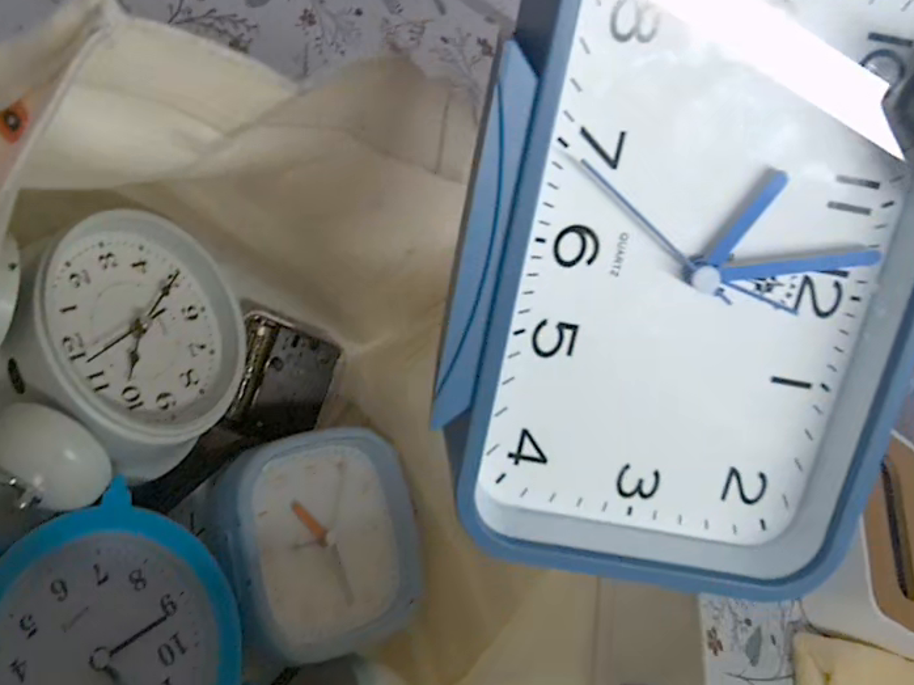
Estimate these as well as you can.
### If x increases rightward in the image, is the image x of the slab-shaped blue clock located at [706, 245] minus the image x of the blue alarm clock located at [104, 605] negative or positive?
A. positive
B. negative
A. positive

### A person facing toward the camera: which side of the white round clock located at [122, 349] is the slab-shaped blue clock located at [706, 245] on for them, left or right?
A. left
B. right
A. left

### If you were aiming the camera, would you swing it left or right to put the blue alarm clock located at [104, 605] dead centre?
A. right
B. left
B. left

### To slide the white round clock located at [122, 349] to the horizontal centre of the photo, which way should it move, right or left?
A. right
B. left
A. right

